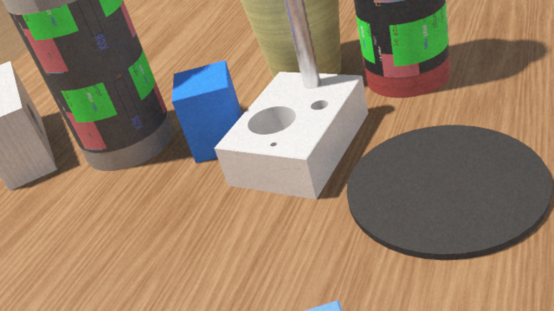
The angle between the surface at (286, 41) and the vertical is 7°.
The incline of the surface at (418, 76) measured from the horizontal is 89°.
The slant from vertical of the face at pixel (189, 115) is 0°.
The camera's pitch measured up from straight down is 55°.
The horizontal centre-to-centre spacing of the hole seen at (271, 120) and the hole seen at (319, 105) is 2.8 centimeters.
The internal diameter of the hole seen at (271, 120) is 2.8 centimeters.
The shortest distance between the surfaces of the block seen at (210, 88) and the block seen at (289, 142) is 0.4 centimeters.
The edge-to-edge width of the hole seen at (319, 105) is 1.0 centimeters.
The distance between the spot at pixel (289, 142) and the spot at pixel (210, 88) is 6.1 centimeters.
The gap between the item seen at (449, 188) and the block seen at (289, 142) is 1.3 centimeters.
